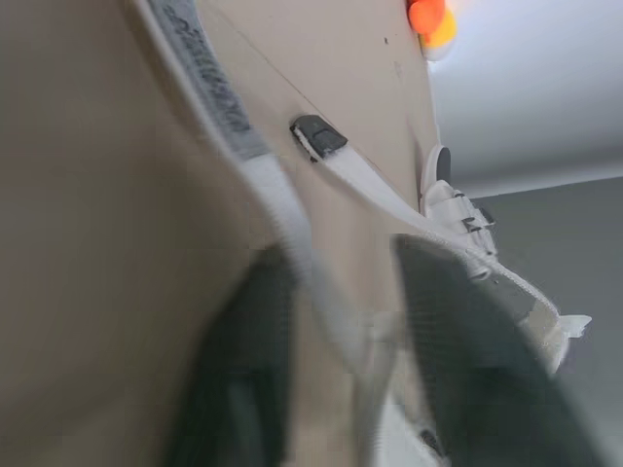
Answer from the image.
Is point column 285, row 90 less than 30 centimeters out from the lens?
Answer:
yes
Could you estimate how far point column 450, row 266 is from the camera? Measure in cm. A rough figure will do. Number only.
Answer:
8
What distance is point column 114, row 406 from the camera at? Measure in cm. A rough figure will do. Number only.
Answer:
7
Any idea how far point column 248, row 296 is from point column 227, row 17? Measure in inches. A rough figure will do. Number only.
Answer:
3
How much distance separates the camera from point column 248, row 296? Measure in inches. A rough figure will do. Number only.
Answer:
3
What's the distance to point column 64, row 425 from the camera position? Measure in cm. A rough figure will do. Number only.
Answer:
6
